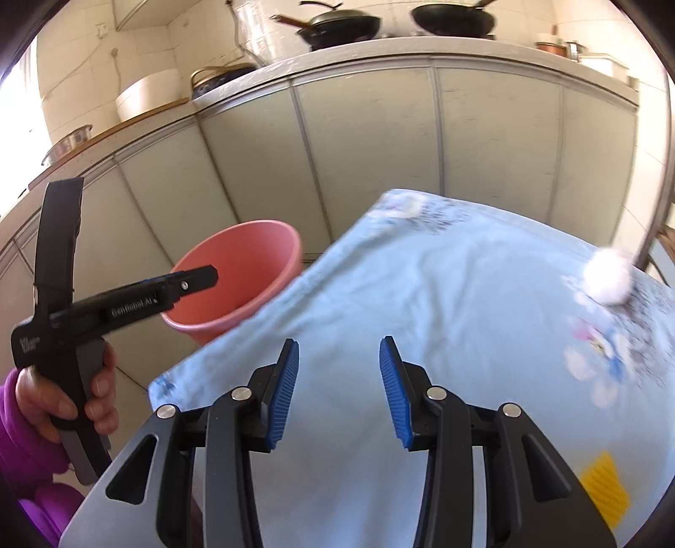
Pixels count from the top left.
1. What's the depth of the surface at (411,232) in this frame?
Approximately 316 millimetres
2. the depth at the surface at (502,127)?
Approximately 522 millimetres
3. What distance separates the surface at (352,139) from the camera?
Approximately 681 millimetres
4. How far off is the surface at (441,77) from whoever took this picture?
Approximately 486 millimetres
